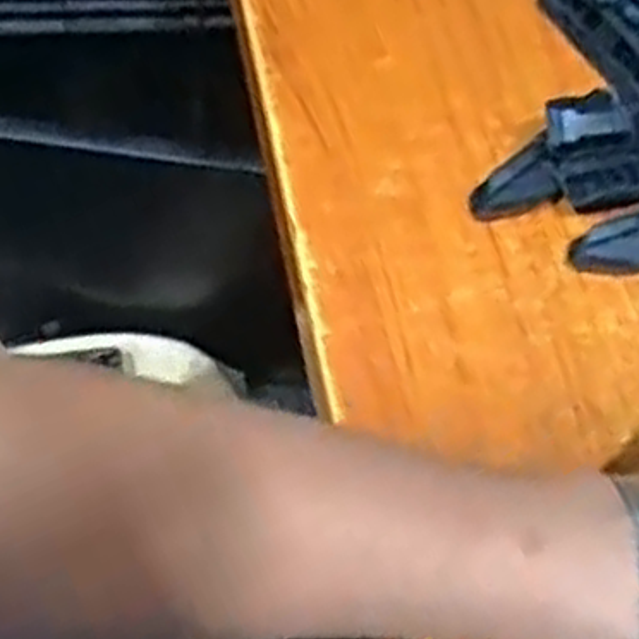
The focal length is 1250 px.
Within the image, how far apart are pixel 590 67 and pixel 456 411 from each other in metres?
0.170

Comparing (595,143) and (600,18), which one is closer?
(595,143)

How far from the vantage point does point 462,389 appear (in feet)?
1.404

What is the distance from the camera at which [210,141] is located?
2.937 ft

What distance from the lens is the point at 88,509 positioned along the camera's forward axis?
0.313 metres

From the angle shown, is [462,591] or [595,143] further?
[595,143]

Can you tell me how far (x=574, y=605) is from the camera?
320 millimetres

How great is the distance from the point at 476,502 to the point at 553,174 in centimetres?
17.1

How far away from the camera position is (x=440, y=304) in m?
0.445

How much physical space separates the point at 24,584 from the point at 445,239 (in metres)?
0.207

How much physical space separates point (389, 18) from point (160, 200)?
18.27 inches

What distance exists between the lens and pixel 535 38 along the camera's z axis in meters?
0.514

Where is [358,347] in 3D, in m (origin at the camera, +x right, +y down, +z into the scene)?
(0.014, 0.010, 0.432)

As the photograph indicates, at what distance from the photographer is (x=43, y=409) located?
1.013 ft

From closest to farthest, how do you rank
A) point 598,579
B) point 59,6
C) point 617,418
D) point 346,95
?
point 598,579 → point 617,418 → point 346,95 → point 59,6

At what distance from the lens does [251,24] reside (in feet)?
1.653

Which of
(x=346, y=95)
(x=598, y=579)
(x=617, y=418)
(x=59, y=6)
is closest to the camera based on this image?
(x=598, y=579)

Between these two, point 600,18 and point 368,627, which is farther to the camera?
point 600,18

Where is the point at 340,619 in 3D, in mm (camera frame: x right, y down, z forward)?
(6, 78, 326)

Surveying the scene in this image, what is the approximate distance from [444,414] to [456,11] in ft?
0.623

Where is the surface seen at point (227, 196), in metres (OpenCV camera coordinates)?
(-0.070, -0.094, 0.964)

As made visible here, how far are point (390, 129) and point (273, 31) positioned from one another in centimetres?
6.5

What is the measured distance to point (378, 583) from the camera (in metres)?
0.319
